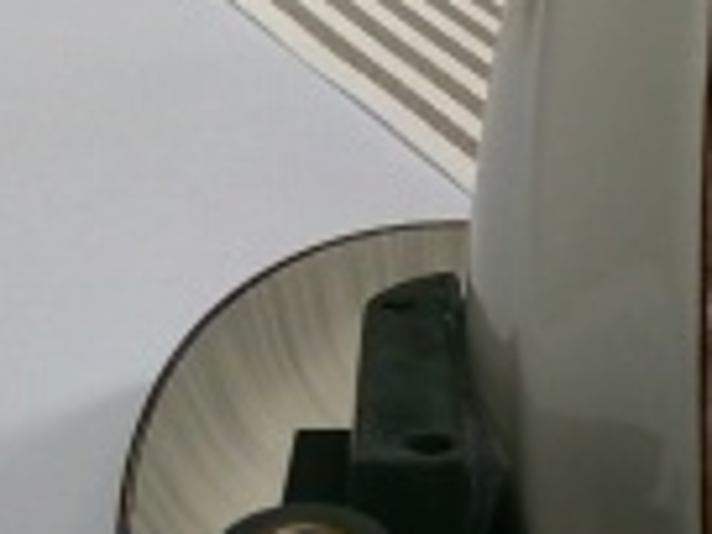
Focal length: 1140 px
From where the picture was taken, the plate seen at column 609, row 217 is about 7cm away.
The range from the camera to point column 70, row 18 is 35cm.
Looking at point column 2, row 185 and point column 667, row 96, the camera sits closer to point column 667, row 96.
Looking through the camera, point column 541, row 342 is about 8cm away.
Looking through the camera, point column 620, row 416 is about 7cm away.
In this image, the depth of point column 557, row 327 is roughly 8cm.
